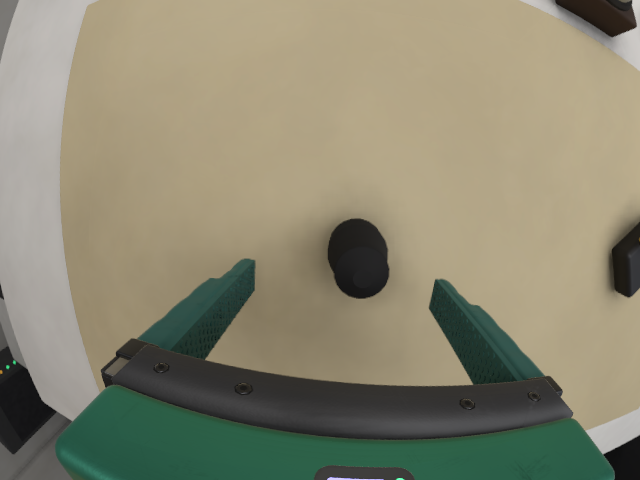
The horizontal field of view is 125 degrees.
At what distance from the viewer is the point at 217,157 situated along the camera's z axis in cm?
24.7

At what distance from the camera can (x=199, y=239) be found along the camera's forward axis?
266 mm

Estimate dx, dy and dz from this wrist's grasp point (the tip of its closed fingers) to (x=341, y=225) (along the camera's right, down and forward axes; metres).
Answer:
(0.000, -0.044, 0.035)

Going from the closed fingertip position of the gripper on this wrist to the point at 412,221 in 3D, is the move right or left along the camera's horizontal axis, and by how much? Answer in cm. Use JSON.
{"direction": "right", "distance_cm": 6.4}

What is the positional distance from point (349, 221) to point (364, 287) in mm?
79

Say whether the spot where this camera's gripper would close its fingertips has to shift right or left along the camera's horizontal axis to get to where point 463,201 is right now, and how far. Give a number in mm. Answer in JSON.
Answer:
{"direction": "right", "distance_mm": 111}

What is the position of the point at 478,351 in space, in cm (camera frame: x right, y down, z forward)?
(7.6, 5.3, 11.9)

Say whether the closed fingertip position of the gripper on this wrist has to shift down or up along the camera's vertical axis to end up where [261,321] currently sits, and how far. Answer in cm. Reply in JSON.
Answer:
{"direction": "down", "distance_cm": 4.9}

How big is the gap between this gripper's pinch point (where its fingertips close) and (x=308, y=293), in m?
0.073

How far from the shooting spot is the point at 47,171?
0.271 meters

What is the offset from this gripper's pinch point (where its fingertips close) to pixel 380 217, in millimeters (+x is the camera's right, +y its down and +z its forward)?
(35, -52, 45)

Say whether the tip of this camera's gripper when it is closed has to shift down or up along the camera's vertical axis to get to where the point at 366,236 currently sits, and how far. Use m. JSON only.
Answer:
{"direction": "up", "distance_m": 0.035}

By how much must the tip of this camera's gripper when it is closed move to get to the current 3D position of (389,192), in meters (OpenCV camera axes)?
(0.042, -0.073, 0.039)

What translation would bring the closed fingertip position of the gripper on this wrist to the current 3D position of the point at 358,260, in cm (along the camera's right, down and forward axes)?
(0.6, -2.0, -2.9)

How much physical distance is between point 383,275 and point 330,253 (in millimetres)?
50

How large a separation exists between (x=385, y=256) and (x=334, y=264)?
3.6 cm

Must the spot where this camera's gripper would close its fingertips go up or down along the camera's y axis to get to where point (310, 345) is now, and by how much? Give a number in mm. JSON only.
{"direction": "down", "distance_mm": 74}

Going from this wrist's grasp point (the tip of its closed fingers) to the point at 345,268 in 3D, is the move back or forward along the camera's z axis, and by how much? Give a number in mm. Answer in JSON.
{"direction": "back", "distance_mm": 27}

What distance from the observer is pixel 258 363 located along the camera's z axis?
293mm

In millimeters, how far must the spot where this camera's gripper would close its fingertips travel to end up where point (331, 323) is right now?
86
